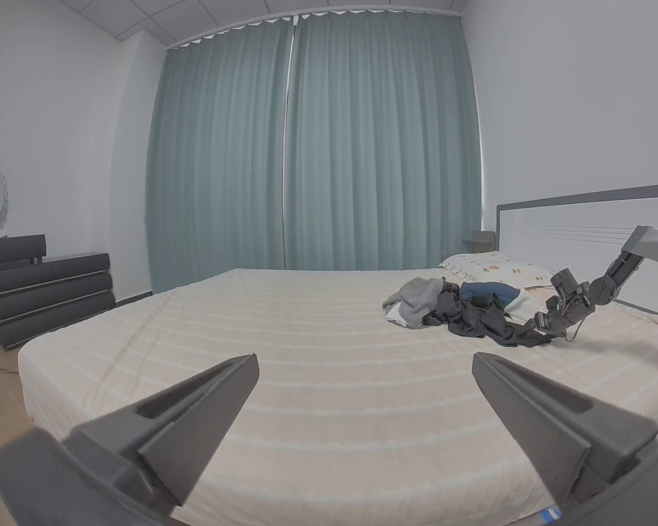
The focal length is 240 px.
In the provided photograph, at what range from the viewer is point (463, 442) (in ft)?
0.865

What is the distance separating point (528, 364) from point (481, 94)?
213.6 centimetres

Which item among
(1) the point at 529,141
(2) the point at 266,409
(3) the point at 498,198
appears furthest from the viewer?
(3) the point at 498,198

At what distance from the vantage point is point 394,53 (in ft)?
5.207

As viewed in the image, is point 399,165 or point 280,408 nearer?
point 280,408

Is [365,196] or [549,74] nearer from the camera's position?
[549,74]

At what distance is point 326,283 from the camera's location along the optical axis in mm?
1278

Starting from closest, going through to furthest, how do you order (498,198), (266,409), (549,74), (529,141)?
(266,409), (549,74), (529,141), (498,198)

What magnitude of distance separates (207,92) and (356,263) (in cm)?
225.2

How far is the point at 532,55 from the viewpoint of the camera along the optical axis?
726 mm

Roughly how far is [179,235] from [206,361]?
209.5cm

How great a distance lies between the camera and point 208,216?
208.2 cm

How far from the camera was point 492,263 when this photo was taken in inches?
43.53

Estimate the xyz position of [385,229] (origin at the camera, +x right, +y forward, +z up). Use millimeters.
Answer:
(451, 1855, 271)

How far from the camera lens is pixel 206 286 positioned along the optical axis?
126.2 cm

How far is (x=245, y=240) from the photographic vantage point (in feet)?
6.722

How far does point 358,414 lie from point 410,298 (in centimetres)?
44.1

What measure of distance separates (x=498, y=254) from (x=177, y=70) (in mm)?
3620

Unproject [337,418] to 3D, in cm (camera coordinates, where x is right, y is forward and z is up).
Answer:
(0.8, 35.8, -26.0)

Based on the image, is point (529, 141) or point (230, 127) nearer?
point (529, 141)

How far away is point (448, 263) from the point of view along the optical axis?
1478 millimetres

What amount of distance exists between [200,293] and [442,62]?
102.09 inches

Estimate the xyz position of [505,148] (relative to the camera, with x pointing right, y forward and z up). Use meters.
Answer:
(1.226, 1.250, 0.799)
